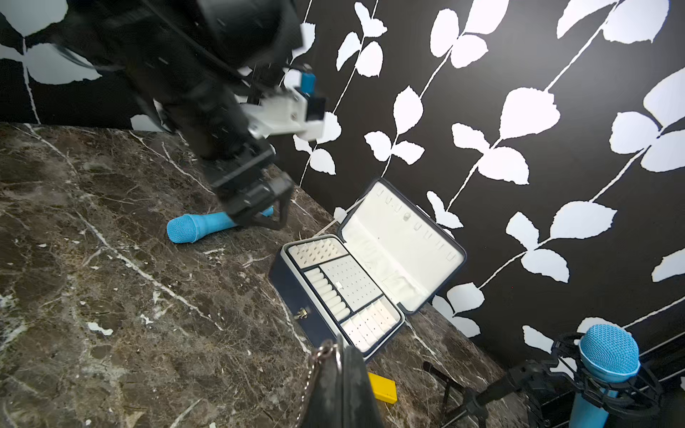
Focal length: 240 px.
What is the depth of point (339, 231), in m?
0.57
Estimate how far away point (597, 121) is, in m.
0.44
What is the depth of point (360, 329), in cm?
39.3
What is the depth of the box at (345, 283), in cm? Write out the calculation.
Real span ≈ 30.6 cm
Edge pixels: (301, 326), (422, 211)
Span in pixels = sqrt((422 - 301)^2 + (326 - 211)^2) = 167 px
Depth = focal length * real span / span in pixels = 240 * 30.6 / 167 = 44.0 cm
